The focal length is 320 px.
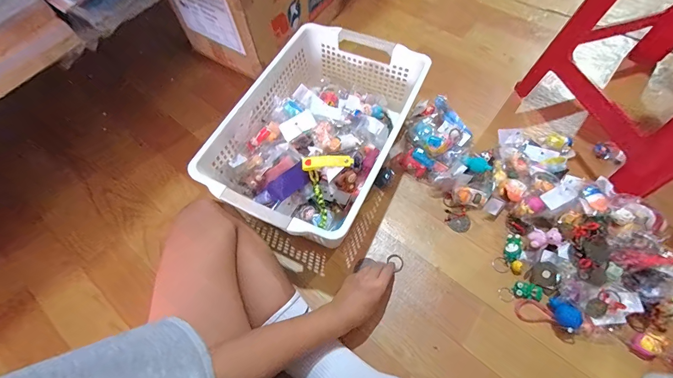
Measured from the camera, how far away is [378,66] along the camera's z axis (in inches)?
26.94

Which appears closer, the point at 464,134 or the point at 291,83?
the point at 464,134

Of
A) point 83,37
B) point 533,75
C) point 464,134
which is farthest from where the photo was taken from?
point 533,75

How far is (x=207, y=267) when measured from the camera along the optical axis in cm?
48.3

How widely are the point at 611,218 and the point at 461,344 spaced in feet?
1.066

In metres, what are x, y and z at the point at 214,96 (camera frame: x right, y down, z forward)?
(-0.333, -0.253, 0.877)

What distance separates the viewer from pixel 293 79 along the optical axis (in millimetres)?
708

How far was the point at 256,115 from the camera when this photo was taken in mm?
631

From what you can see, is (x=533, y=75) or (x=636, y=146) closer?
(x=636, y=146)

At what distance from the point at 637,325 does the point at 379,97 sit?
0.605m

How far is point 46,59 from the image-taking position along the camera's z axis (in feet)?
1.550

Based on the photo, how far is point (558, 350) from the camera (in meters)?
0.502

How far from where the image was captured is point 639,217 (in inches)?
21.76

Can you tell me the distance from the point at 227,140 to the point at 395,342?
0.450 metres

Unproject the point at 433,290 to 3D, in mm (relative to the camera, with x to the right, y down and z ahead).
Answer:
(168, 175, 557)

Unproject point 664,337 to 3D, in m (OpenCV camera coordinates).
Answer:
(0.506, 0.229, 0.496)

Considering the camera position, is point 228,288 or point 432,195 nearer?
point 228,288

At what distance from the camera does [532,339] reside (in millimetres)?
513

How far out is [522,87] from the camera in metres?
0.734

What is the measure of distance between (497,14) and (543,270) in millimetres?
724

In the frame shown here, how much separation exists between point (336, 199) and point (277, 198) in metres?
0.105

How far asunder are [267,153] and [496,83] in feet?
1.892

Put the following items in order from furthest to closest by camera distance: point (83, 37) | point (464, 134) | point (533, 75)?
point (533, 75), point (464, 134), point (83, 37)
